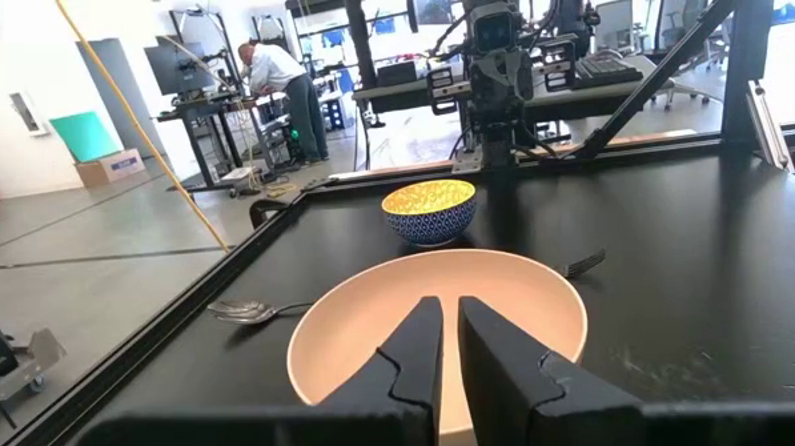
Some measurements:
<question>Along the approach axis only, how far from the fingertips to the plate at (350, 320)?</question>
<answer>23.1 cm.</answer>
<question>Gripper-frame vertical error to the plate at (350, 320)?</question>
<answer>Go 13.4 cm down.</answer>
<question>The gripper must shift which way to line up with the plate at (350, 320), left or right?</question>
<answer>That's left.</answer>
